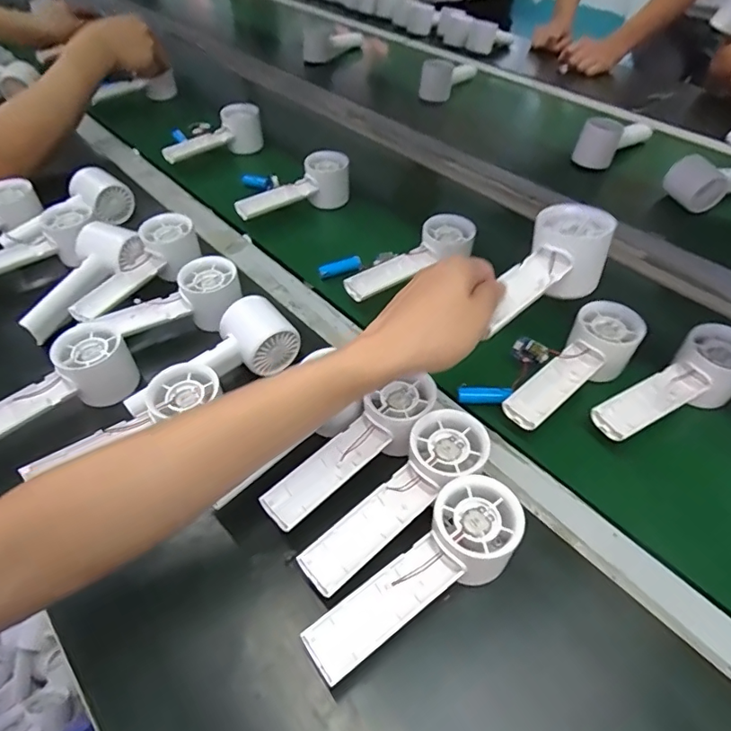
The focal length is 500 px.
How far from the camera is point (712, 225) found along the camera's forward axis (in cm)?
76.5

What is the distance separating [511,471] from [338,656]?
0.615 ft

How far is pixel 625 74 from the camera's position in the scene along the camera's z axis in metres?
1.43

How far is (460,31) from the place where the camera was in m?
1.12

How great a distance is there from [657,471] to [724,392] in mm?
89

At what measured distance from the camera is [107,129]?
0.78m

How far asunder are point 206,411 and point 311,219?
445 mm

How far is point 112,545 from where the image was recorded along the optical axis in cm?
27.9

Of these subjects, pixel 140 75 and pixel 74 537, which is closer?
pixel 74 537

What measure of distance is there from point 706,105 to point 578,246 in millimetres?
1044

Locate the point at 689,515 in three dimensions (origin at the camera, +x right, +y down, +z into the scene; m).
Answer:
(0.283, 0.132, 0.441)

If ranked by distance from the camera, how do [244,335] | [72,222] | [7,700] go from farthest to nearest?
1. [7,700]
2. [72,222]
3. [244,335]

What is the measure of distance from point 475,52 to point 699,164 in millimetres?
676

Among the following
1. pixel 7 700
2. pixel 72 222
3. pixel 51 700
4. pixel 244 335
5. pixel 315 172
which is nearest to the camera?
pixel 244 335

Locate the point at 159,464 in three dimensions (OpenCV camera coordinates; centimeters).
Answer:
(-11.4, 5.5, 27.7)

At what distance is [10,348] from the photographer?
588mm

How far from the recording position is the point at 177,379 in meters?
0.42

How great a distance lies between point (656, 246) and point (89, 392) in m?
0.63

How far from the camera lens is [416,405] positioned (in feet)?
1.31

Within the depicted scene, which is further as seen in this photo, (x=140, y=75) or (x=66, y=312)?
(x=140, y=75)

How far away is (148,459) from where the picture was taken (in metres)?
0.28

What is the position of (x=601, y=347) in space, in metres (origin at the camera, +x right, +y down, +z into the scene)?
(0.215, -0.016, 0.460)

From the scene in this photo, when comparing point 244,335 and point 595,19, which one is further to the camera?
point 595,19
